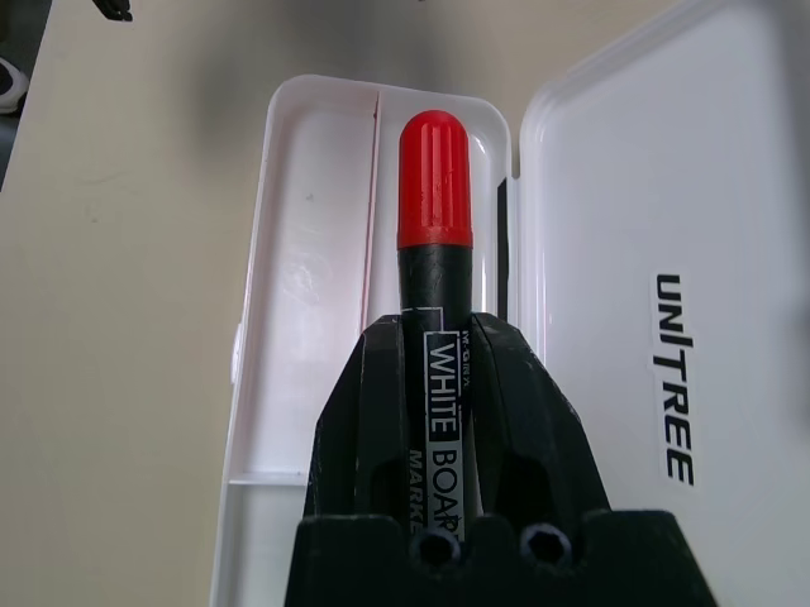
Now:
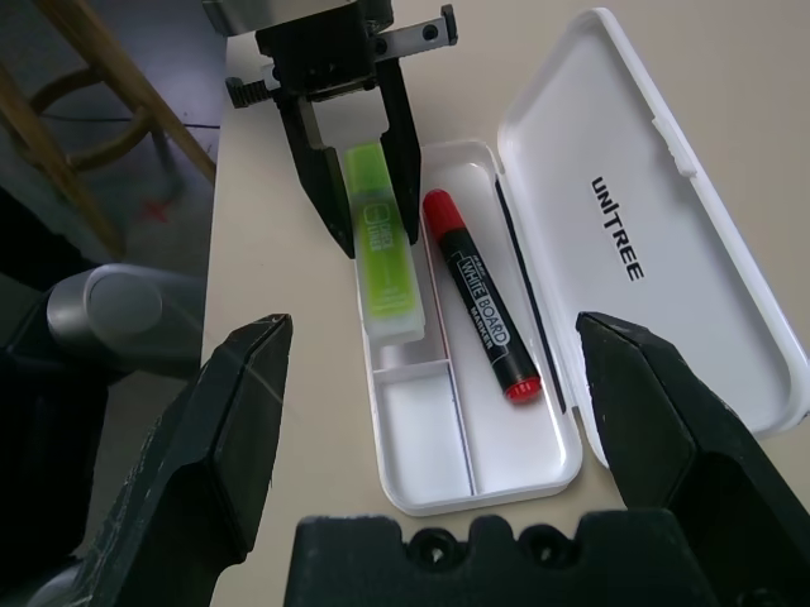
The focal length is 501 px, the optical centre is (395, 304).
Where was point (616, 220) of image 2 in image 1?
[679, 365]
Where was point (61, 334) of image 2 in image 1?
out of view
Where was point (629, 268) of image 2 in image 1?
[672, 455]
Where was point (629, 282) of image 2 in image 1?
[665, 476]
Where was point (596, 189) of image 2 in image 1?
[662, 291]
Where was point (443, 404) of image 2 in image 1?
hidden
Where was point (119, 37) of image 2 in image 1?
out of view
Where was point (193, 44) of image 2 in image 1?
out of view
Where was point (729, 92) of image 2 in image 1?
out of view
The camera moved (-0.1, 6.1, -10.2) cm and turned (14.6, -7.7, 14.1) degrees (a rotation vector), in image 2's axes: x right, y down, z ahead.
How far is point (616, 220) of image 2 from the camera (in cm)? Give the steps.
Match in image 1: (679, 365)
Lens distortion: small
Without the rotation = (679, 365) rotated by (-14.6, 7.7, -14.1) degrees = (818, 420)
Parallax in x = 818 - 616 = 202 px
Pixels from centre = 818 - 395 = 423 px
Depth = (focal length * move right - pixels from centre * move ahead) / parallax = (501 * (-0.1) - 423 * (-10.2)) / 202 = (-50.1 - (-4314.6)) / 202 = 4264.5 / 202 = 21.1 cm
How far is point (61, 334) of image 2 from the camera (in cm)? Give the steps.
Match in image 1: out of view, so can't triangulate
Estimated depth ≈ 39.0 cm
